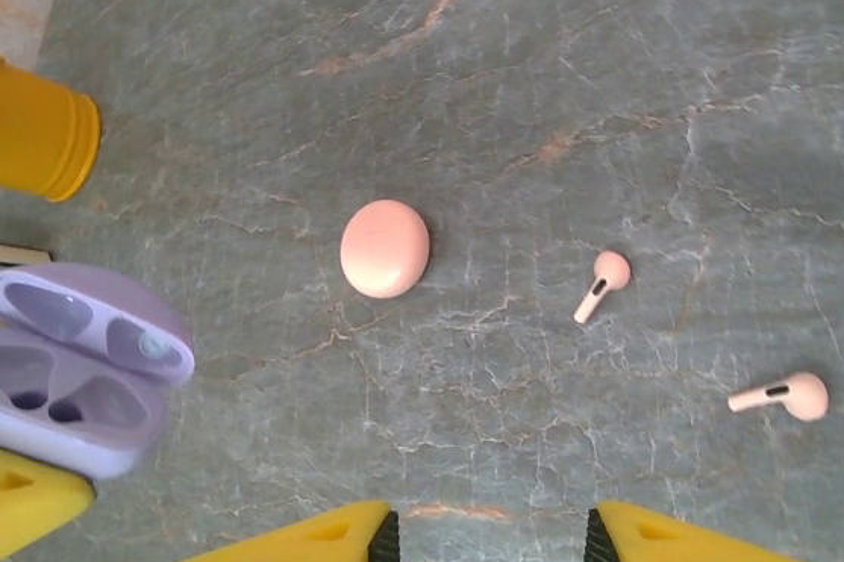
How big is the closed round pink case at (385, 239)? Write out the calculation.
True size ≈ 4.9 cm
Opposite edges: (385, 200), (385, 299)
Size in pixels = 299 - 200 = 99 px
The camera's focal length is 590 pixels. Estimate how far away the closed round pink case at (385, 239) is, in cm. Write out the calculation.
Depth = focal length × true size / size in pixels = 590 × 4.9 / 99 = 29.2 cm
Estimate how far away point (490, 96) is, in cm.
29.6
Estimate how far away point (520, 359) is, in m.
0.268
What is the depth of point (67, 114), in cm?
45.1
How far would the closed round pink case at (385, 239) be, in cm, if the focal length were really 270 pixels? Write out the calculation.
Depth = focal length × true size / size in pixels = 270 × 4.9 / 99 = 13.4 cm
